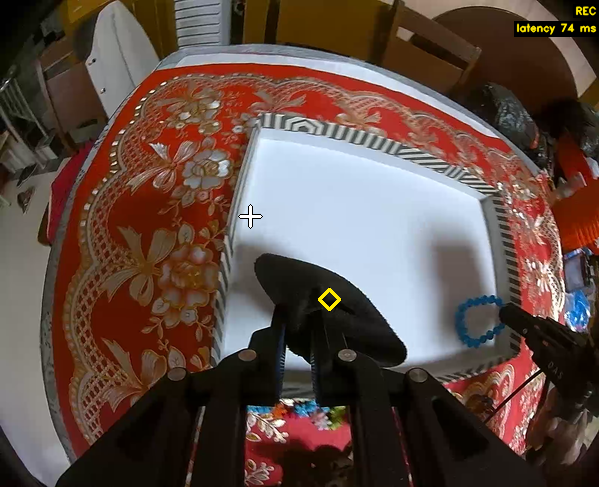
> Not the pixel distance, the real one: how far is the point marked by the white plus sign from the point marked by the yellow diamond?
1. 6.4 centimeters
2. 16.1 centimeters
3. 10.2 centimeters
3. 10.2 centimeters
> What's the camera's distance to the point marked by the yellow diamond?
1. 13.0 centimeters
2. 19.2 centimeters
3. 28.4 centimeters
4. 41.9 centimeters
1. 13.0 centimeters
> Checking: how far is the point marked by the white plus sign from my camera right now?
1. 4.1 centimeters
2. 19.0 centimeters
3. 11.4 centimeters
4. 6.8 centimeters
2. 19.0 centimeters
